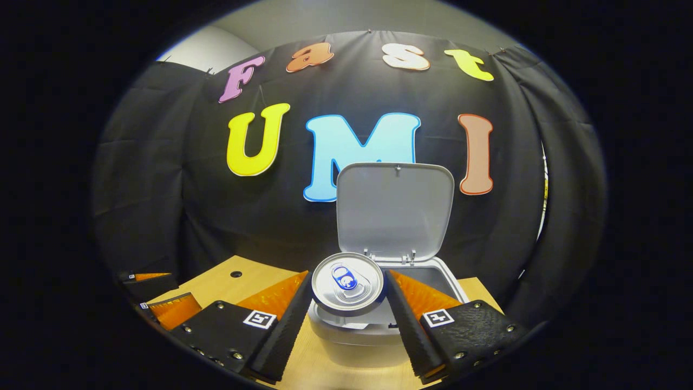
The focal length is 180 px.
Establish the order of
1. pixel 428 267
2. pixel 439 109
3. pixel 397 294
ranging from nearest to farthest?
pixel 397 294, pixel 428 267, pixel 439 109

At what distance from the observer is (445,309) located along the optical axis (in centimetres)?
6.3

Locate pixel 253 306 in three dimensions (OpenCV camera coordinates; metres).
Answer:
(-0.059, 0.073, 0.075)

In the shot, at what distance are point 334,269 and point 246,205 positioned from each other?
593mm

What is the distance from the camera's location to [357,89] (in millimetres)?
451

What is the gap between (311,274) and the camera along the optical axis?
0.445 ft

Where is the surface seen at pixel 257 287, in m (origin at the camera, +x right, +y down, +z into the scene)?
(-0.329, 0.357, 0.485)

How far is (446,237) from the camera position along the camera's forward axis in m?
0.492

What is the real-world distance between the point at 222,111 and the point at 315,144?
1.895ft

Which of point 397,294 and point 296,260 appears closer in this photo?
point 397,294

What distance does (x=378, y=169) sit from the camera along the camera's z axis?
25.0cm

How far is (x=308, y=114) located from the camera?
0.485 meters

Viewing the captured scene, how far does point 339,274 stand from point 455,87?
687 millimetres

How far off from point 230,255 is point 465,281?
1066mm

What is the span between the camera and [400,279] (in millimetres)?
124

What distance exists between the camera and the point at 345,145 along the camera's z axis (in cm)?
46.3

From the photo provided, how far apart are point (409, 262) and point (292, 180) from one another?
0.423m

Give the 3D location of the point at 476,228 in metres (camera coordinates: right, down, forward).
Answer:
(0.440, 0.111, 0.472)

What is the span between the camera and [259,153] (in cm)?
51.7

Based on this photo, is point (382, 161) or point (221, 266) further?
point (221, 266)

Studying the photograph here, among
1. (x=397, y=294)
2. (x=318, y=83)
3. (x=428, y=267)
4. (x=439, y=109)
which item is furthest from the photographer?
(x=318, y=83)

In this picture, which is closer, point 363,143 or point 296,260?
point 363,143

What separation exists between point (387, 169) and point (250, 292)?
60.6 cm
